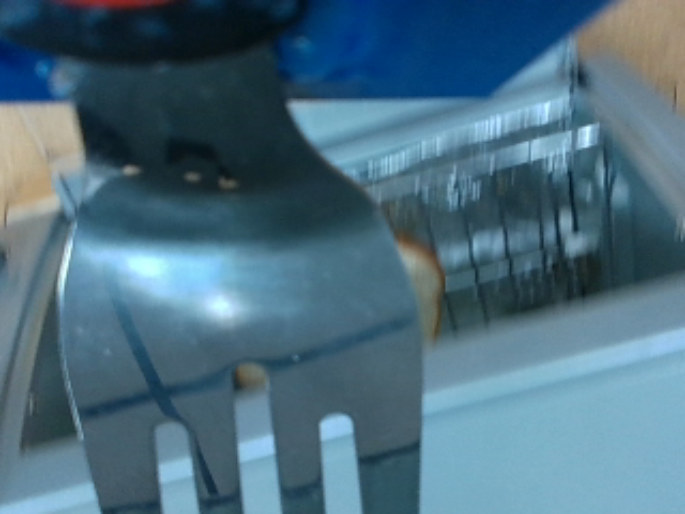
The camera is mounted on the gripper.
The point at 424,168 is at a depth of 35.1 centimeters.
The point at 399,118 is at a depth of 35.2 centimeters.
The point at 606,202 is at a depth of 33.5 centimeters.
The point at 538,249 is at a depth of 39.7 centimeters.
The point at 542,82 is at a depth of 34.3 centimeters.
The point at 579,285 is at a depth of 39.7 centimeters.
